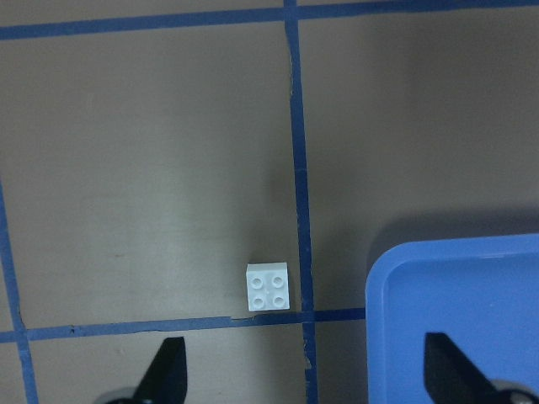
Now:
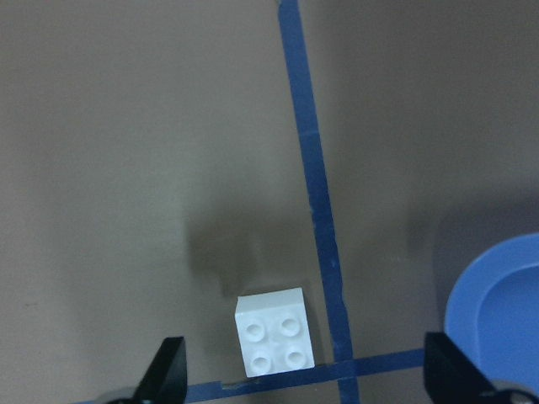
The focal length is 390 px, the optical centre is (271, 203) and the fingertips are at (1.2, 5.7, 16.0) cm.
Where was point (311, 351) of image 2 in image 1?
[288, 298]
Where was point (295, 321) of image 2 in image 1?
[281, 279]
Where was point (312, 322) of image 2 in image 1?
[290, 284]
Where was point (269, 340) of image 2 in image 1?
[265, 289]
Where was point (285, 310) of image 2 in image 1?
[276, 273]
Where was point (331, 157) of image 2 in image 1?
[312, 186]
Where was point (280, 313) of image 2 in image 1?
[272, 274]
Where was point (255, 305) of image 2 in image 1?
[258, 268]
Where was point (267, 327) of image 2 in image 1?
[264, 281]
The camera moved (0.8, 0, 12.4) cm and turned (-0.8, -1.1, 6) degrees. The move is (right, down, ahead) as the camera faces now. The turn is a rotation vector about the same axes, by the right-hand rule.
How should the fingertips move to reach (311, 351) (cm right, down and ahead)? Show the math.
Same point in image 1: (288, 298)
Lens distortion: small
With the camera's turn undone = (288, 298) rotated by (0.8, 1.1, -6) degrees = (305, 290)
Parallax in y = 290 − 351 = -61 px
Pixels from centre = 290 − 203 = 87 px
Depth = (focal length × move down − pixels from centre × move ahead) ÷ parallax = (390 × 0 − 87 × 12.4) ÷ (-61) = (0 − 1078.8) ÷ (-61) = -1078.8 ÷ (-61) = 17.7 cm
Right of the camera = (x − centre x) × depth ÷ focal length = (311 − 271) × 17.7 ÷ 390 = 1.8 cm
Down from the camera = (y − centre y) × depth ÷ focal length = (351 − 203) × 17.7 ÷ 390 = 6.7 cm
From the fingertips = (right, down, depth) − fingertips = (1.8, 6.7, 17.7) − (1.2, 5.7, 16.0) = (0.6, 1.0, 1.7) cm
Between the fingers? no
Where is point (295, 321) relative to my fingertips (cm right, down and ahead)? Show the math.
Same point in image 1: (281, 279)
Lens distortion: small
With the camera's turn undone = (281, 279) rotated by (0.8, 1.1, -6) degrees = (296, 272)
Parallax in y = 272 − 321 = -49 px
Pixels from centre = 272 − 203 = 69 px
Depth = (focal length × move down − pixels from centre × move ahead) ÷ parallax = (390 × 0 − 69 × 12.4) ÷ (-49) = (0 − 855.6) ÷ (-49) = -855.6 ÷ (-49) = 17.5 cm
Right of the camera = (x − centre x) × depth ÷ focal length = (295 − 271) × 17.5 ÷ 390 = 1.1 cm
Down from the camera = (y − centre y) × depth ÷ focal length = (321 − 203) × 17.5 ÷ 390 = 5.3 cm
From the fingertips = (right, down, depth) − fingertips = (1.1, 5.3, 17.5) − (1.2, 5.7, 16.0) = (-0.1, -0.4, 1.5) cm
Between the fingers? no
